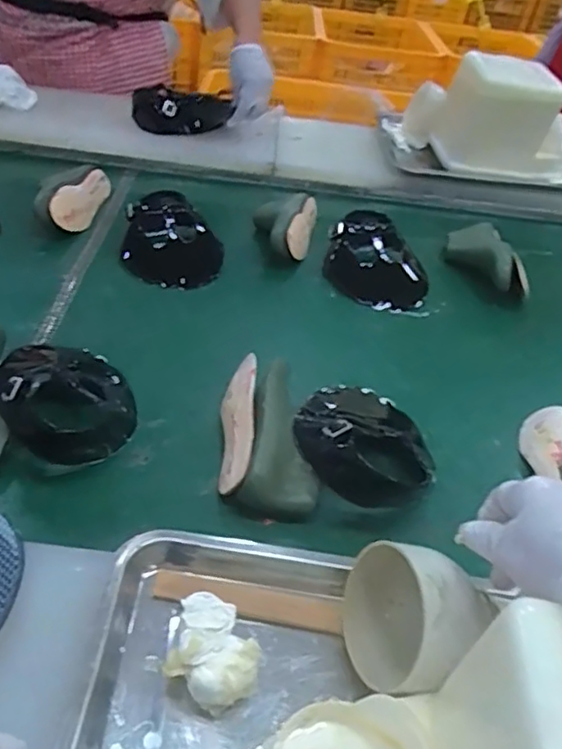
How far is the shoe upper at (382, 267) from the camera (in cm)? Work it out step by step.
Edge pixels: (322, 270), (425, 270)
True span ≈ 14.9 cm
Apparent span = 425 − 322 = 103 px
Focal length ≈ 630 px
Distance from the camera = focal length × true span ÷ apparent span = 630 × 14.9 ÷ 103 = 91.1 cm
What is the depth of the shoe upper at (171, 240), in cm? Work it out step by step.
Edge pixels: (120, 249), (223, 249)
True span ≈ 15.2 cm
Apparent span = 223 − 120 = 103 px
Distance from the camera = focal length × true span ÷ apparent span = 630 × 15.2 ÷ 103 = 93.0 cm
